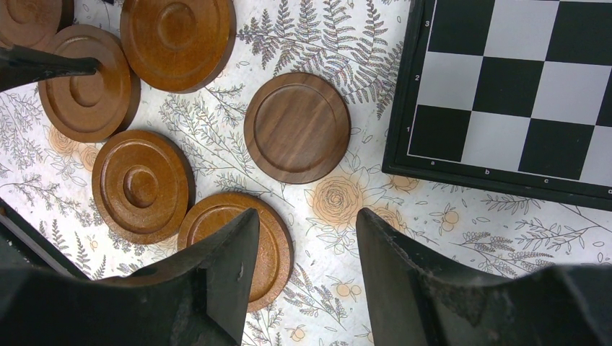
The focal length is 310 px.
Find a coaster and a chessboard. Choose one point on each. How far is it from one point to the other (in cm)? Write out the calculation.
Coaster: at (298, 118), depth ≈ 25.1 cm
Chessboard: at (500, 126), depth ≈ 20.4 cm
Difference across the image ≈ 13.5 cm
Depth difference = 25.1 - 20.4 = 4.7 cm
Total distance = sqrt(difference across the image^2 + depth difference^2) = sqrt(13.5^2 + 4.7^2) = 14.3 cm
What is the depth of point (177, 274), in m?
0.07
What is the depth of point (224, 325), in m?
0.09
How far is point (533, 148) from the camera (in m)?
0.20
